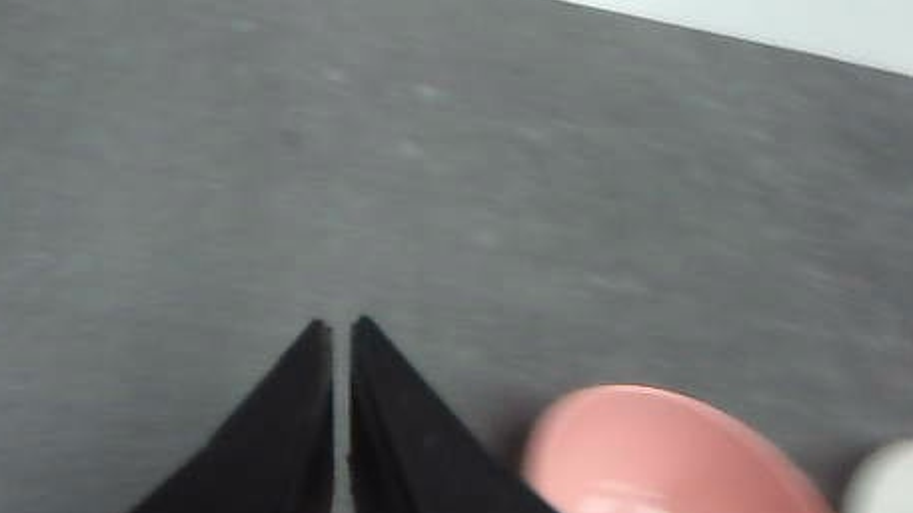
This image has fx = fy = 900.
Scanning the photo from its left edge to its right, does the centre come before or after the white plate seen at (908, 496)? before
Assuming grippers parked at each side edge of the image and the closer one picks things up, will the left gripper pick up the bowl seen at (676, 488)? no
